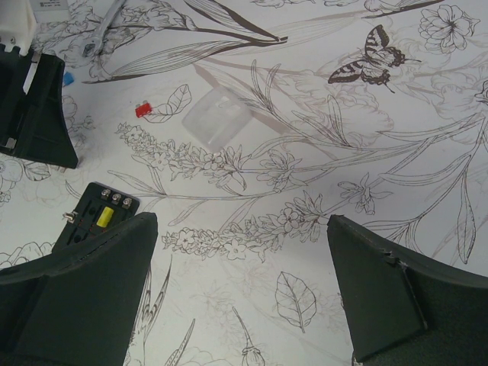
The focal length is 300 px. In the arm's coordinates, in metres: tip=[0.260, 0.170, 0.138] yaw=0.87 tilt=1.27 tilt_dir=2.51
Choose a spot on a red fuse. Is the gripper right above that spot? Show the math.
Red fuse: pixel (142, 110)
Where the gripper would land: (272, 259)
Offset right in the image ≈ -0.148 m
Offset up in the image ≈ 0.179 m
Image right, in the arm's axes = (cos(yaw), sin(yaw)) = (cos(0.87), sin(0.87)) = (0.645, 0.764)
Image up, in the arm's axes = (-sin(yaw), cos(yaw)) = (-0.764, 0.645)
Move = offset right * image right + offset up * image up = -0.148 * (0.645, 0.764) + 0.179 * (-0.764, 0.645) = (-0.232, 0.002) m
Goal = tip + move = (0.260, 0.170) + (-0.232, 0.002) = (0.028, 0.172) m
Length of the move = sqrt((-0.232)^2 + 0.002^2) = 0.232 m
Lined up (within 0.02 m)? 0.232 >= 0.02, so no
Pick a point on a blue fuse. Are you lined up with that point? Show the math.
Blue fuse: pixel (69, 79)
Where the gripper would land: (272, 259)
Offset right in the image ≈ -0.269 m
Offset up in the image ≈ 0.247 m
Image right, in the arm's axes = (cos(yaw), sin(yaw)) = (cos(0.87), sin(0.87)) = (0.645, 0.764)
Image up, in the arm's axes = (-sin(yaw), cos(yaw)) = (-0.764, 0.645)
Move = offset right * image right + offset up * image up = -0.269 * (0.645, 0.764) + 0.247 * (-0.764, 0.645) = (-0.362, -0.046) m
Goal = tip + move = (0.260, 0.170) + (-0.362, -0.046) = (-0.102, 0.124) m
Length of the move = sqrt((-0.362)^2 + (-0.046)^2) = 0.365 m
Lined up (within 0.02 m)? 0.365 >= 0.02, so no
